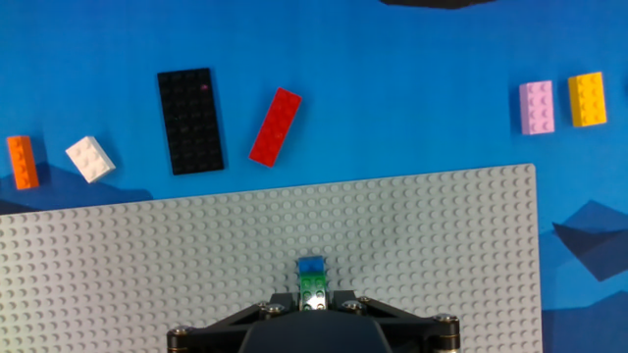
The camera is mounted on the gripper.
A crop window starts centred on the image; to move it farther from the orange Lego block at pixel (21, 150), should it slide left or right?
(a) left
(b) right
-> (b) right
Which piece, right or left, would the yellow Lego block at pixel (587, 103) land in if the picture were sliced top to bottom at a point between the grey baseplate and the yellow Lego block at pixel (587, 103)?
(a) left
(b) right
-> (b) right
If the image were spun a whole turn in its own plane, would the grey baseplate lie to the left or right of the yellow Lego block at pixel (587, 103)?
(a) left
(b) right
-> (a) left
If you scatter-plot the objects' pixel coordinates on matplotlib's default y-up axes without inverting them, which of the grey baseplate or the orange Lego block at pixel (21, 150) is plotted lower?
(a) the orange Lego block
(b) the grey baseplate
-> (a) the orange Lego block
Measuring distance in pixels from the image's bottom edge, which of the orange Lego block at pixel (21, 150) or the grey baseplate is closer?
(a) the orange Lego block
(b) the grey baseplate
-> (b) the grey baseplate
